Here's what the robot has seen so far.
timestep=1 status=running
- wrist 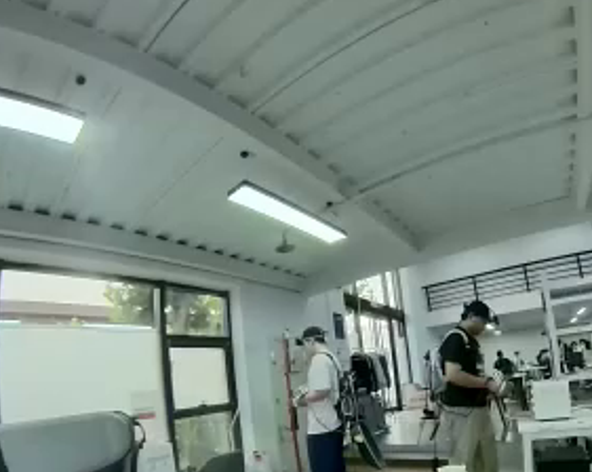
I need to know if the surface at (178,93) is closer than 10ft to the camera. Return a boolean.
true
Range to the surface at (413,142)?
8.0ft
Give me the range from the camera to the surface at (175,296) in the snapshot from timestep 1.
12.1ft
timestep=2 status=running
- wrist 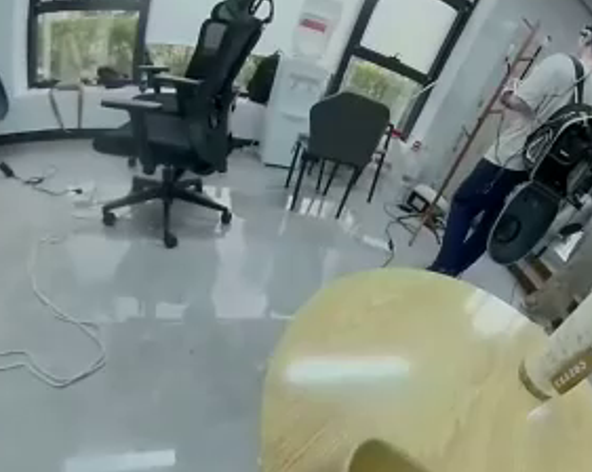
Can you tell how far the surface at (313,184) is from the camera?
8.9ft
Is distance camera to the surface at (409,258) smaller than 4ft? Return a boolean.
false
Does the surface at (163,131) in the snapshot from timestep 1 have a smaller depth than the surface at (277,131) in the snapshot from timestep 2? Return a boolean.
true
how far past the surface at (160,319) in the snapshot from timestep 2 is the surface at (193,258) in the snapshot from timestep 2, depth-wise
1.2ft
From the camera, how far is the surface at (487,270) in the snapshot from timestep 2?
7.9ft
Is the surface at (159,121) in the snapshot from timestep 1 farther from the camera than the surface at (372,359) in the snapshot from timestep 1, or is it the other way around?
the surface at (372,359) in the snapshot from timestep 1
